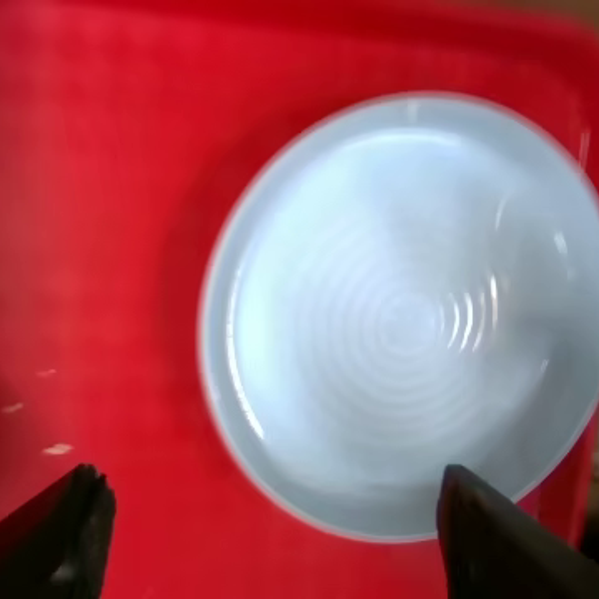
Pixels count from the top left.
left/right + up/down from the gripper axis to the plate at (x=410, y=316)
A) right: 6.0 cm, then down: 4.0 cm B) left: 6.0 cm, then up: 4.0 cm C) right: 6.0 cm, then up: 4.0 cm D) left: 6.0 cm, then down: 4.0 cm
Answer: A)
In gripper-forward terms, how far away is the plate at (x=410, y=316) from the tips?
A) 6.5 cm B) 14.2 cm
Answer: B)
